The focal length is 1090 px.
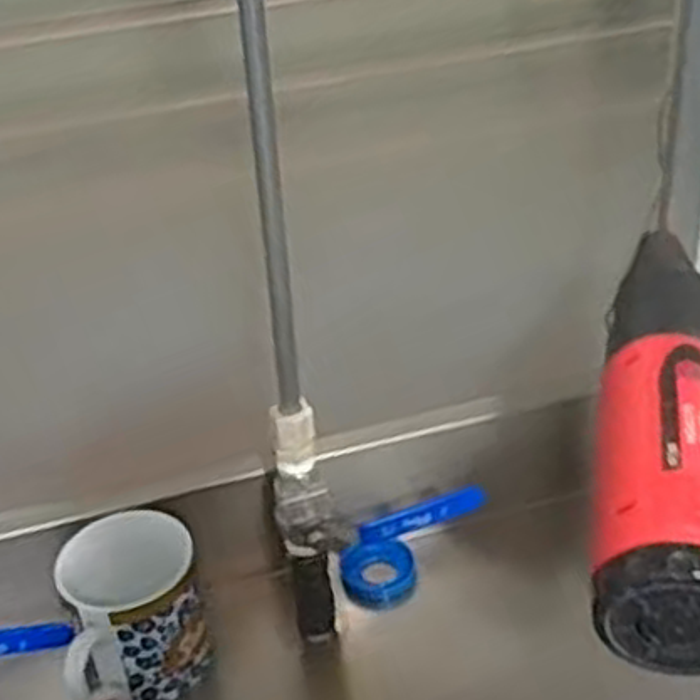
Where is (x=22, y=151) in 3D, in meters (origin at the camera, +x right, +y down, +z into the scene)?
(-0.277, -0.168, 0.913)

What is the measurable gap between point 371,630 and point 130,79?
494mm

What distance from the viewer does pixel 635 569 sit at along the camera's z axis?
0.45m

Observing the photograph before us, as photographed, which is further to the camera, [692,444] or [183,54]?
[183,54]

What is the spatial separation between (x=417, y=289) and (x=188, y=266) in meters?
0.21

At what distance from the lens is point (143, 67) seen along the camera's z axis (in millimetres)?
919

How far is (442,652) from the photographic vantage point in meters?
0.78

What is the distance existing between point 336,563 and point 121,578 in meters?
0.18

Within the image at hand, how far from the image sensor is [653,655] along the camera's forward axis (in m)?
0.47

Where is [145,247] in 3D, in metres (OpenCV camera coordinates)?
(-0.183, -0.092, 0.967)

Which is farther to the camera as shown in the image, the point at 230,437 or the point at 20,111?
the point at 230,437

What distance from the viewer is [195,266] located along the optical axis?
97.9 centimetres

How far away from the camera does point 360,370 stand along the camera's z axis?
0.96 metres

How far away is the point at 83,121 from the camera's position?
0.92m

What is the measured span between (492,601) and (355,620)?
10.4cm

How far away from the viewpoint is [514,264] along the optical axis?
0.94m

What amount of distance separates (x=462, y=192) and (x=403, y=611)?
1.227 ft

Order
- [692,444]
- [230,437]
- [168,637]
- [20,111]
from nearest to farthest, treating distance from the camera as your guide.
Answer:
[692,444]
[168,637]
[20,111]
[230,437]

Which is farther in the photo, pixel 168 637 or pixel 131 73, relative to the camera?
pixel 131 73

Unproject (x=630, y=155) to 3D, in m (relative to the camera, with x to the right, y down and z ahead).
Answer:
(0.231, -0.162, 0.895)

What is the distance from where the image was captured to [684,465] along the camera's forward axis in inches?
18.67

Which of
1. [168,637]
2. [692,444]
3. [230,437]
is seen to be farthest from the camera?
[230,437]

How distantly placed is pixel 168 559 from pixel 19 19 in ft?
1.49
